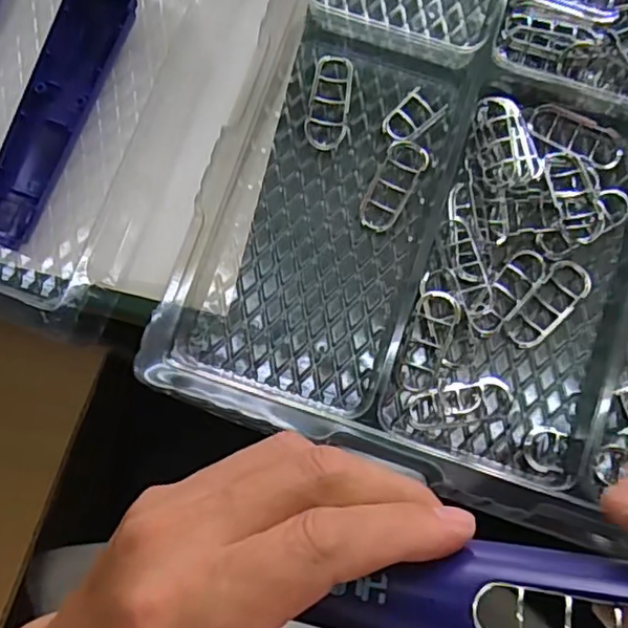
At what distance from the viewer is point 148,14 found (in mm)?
353

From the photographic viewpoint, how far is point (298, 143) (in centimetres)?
33.7

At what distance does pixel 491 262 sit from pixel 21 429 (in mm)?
415

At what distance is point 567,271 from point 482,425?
0.093 m

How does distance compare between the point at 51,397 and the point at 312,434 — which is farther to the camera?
the point at 51,397

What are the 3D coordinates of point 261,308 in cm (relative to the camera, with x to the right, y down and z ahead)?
(-2.8, -0.3, 32.9)

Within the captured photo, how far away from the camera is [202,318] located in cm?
32.3

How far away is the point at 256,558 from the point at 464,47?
0.983 feet

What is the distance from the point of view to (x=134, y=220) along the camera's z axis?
1.096 feet

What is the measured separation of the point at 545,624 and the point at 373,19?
31.2cm

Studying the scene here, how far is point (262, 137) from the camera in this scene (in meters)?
0.338

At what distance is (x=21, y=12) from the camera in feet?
1.163

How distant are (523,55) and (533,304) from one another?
0.137m

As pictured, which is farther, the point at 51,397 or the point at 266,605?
the point at 51,397

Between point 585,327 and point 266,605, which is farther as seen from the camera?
point 585,327

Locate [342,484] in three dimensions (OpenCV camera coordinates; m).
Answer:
(0.008, 0.050, 0.184)

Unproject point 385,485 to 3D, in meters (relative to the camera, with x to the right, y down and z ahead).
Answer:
(0.022, 0.052, 0.190)

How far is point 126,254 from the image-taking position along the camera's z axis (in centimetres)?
33.2

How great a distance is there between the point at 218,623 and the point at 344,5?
1.059 ft

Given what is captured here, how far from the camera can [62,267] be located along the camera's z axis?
1.107 feet

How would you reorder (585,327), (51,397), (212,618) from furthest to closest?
1. (51,397)
2. (585,327)
3. (212,618)

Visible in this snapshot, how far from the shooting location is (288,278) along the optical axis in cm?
33.3

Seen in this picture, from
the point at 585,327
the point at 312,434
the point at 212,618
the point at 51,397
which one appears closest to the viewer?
the point at 212,618
